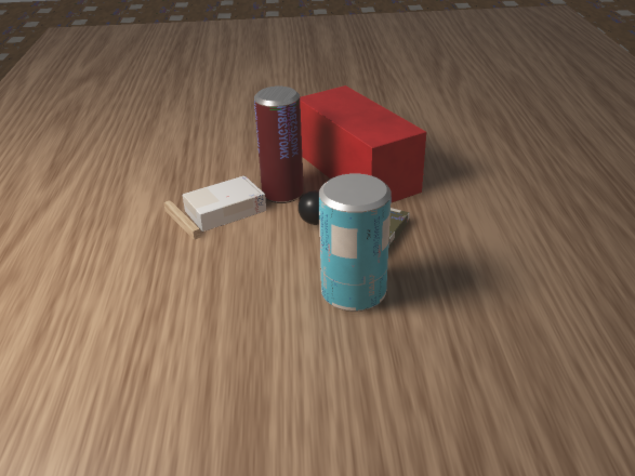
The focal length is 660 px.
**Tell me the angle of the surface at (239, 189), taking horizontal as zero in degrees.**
0 deg.

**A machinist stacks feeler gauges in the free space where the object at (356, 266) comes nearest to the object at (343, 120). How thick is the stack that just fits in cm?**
12.7 cm.

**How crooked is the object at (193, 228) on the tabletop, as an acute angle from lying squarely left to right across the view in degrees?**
55 deg.

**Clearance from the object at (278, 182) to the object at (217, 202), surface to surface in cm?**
1.0 cm.

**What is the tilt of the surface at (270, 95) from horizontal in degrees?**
1 deg.

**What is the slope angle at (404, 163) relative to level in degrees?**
90 deg.

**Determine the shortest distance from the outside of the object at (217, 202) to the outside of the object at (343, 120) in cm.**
10.7 cm.

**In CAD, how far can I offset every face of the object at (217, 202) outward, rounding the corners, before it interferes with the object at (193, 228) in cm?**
0.7 cm.

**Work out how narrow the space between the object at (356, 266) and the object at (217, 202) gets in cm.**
15.7 cm.

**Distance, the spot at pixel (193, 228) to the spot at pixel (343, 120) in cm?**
22.9 cm.

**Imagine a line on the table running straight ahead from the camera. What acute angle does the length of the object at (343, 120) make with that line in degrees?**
30 deg.

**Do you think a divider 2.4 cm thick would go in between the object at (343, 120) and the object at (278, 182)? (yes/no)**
Yes.

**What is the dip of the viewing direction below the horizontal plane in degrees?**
34 deg.

